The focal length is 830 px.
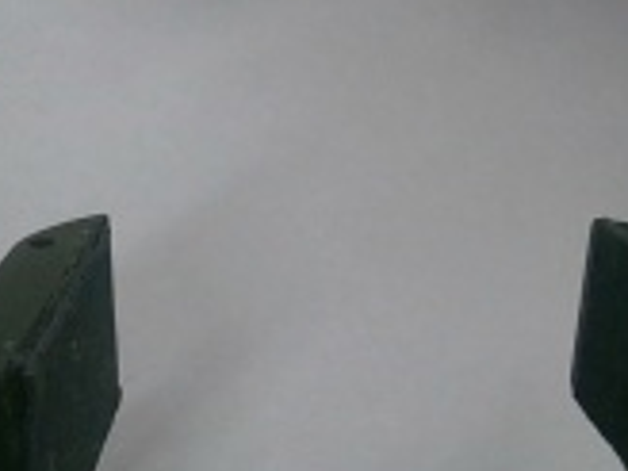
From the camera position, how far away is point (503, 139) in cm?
22.0

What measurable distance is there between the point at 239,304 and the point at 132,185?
0.033 meters

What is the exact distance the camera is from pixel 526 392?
18.4 centimetres

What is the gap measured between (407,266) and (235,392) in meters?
0.052

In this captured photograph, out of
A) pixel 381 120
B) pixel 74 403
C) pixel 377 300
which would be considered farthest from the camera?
pixel 381 120

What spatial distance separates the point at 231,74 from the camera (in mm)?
194

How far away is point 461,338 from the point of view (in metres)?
0.184

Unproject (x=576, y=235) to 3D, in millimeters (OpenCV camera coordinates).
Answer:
(66, 0, 214)

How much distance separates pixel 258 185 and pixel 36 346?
11.3 cm

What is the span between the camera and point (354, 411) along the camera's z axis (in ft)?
0.542

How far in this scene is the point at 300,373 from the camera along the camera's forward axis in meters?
0.164

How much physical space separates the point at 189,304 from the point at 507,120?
0.107 m

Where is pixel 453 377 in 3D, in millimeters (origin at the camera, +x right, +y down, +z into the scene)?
(29, 30, 178)

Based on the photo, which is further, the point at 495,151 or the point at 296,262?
the point at 495,151

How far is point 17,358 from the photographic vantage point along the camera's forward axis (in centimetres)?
6.8

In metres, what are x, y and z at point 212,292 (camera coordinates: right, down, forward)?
(-0.021, 0.012, 0.165)

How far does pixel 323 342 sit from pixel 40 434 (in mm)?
104

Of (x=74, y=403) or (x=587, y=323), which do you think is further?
(x=587, y=323)

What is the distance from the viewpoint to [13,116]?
16.5 cm

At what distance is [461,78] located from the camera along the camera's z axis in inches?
8.86

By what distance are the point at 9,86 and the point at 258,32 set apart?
6.3 centimetres

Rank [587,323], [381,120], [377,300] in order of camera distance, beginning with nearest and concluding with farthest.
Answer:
[587,323], [377,300], [381,120]

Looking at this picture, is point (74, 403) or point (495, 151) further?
point (495, 151)
